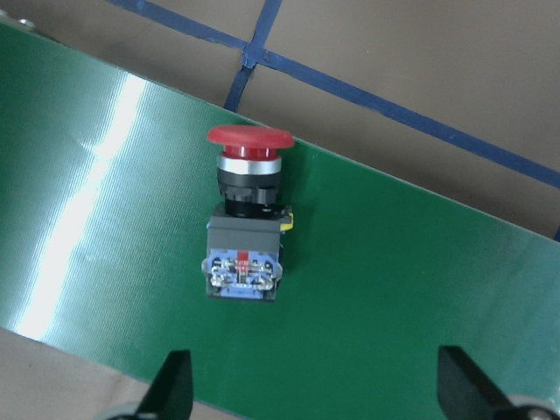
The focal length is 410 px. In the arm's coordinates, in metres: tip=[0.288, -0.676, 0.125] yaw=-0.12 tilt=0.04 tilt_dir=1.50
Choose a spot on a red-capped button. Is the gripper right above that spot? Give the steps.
Red-capped button: pixel (246, 142)
Where the gripper would land: (304, 311)
Offset right in the image ≈ -0.024 m
Offset up in the image ≈ 0.086 m
Image right, in the arm's axes = (cos(yaw), sin(yaw)) = (cos(-0.12), sin(-0.12)) = (0.993, -0.120)
Image up, in the arm's axes = (-sin(yaw), cos(yaw)) = (0.120, 0.993)
Move = offset right · image right + offset up · image up = -0.024 · (0.993, -0.120) + 0.086 · (0.120, 0.993) = (-0.014, 0.088) m
New position = tip + move = (0.288, -0.676) + (-0.014, 0.088) = (0.274, -0.588) m
Length of the move = √((-0.014)² + 0.088²) = 0.089 m
Lined up (within 0.02 m)? 0.089 ≥ 0.02, so no
